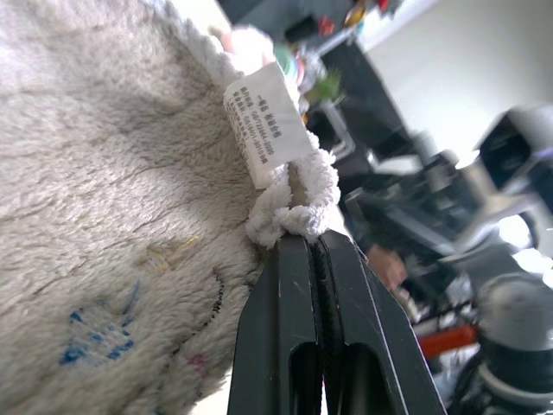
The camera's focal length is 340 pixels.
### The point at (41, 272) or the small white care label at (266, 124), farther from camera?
the small white care label at (266, 124)

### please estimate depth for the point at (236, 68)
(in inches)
4.5in

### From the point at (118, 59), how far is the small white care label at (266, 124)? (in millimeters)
63mm

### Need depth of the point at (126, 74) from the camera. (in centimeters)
11.9cm

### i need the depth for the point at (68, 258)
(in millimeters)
83mm

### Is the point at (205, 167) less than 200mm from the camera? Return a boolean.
true

